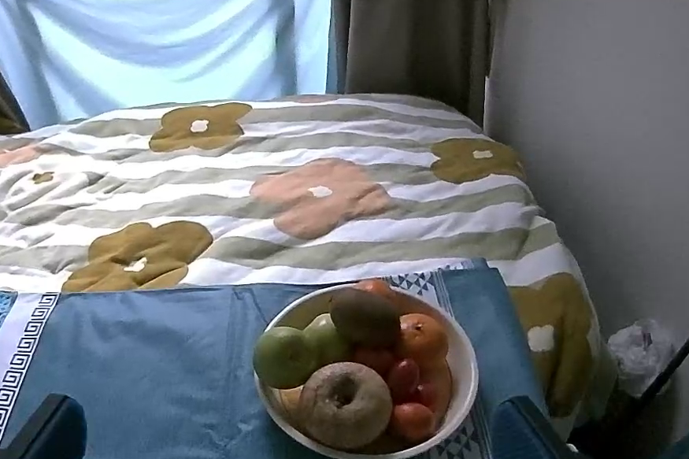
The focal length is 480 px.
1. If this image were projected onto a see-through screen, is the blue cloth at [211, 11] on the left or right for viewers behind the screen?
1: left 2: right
2
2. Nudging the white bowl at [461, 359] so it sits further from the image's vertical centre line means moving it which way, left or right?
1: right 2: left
1
